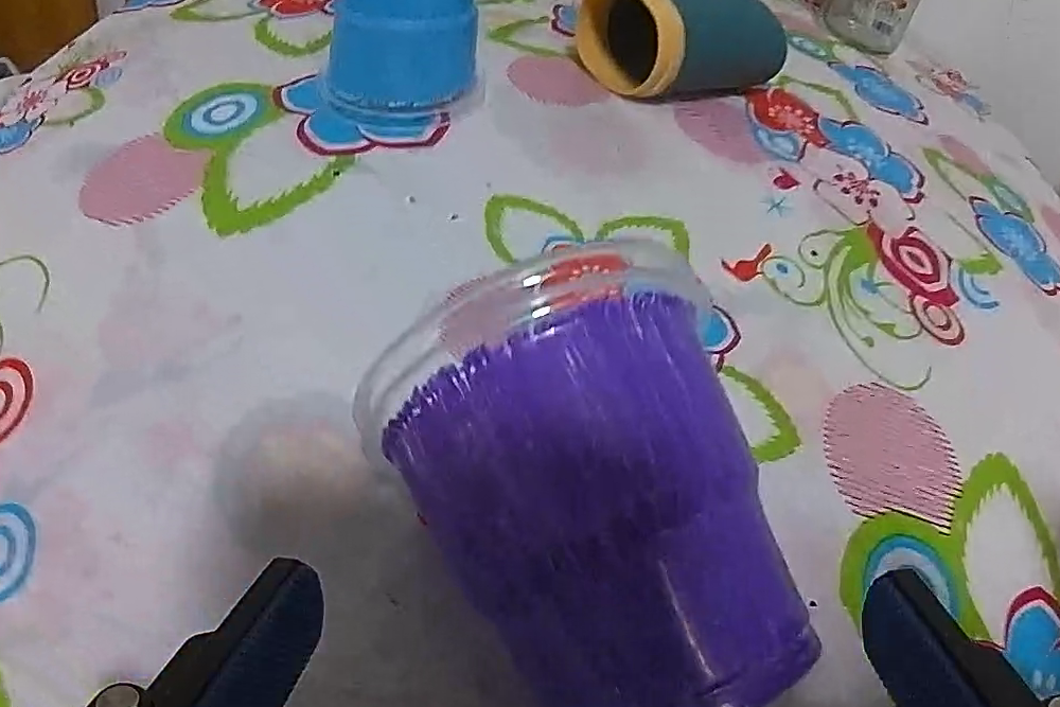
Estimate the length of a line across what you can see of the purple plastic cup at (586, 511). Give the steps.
True size ≈ 5.8 cm
Endpoints: (448, 567), (749, 447)
Size in pixels = √((749 - 448)² + (567 - 447)²) = 324 px
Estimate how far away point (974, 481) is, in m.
0.199
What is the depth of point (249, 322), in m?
0.172
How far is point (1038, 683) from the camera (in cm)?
15.3
